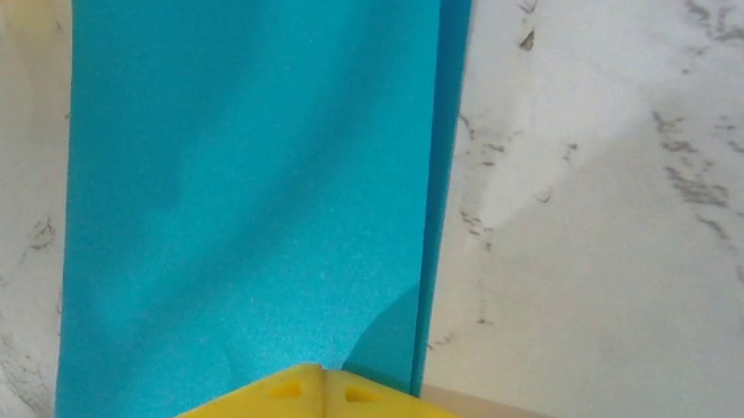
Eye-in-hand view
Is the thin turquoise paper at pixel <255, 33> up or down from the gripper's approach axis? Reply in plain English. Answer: To aim directly at the thin turquoise paper at pixel <255, 33>, the end effector must shift, in its own frame, up.
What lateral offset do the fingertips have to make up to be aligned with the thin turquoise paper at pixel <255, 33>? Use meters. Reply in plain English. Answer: Centering the tool tip on the thin turquoise paper at pixel <255, 33> calls for a sideways translation of 0.012 meters to the left.
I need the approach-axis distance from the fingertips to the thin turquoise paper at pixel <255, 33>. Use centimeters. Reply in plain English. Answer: The forward distance from the fingertips along the gripper's axis to the thin turquoise paper at pixel <255, 33> is 1.9 centimeters.
